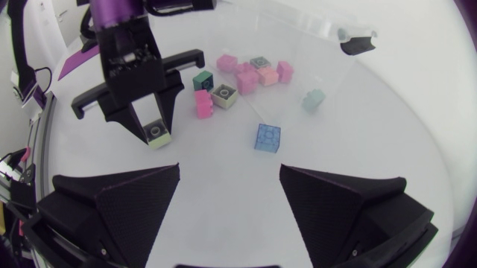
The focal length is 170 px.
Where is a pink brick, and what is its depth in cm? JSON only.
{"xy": [269, 75], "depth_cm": 19.1}
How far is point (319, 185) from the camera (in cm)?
6.1
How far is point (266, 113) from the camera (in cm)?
24.5
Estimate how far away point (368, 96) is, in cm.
31.8
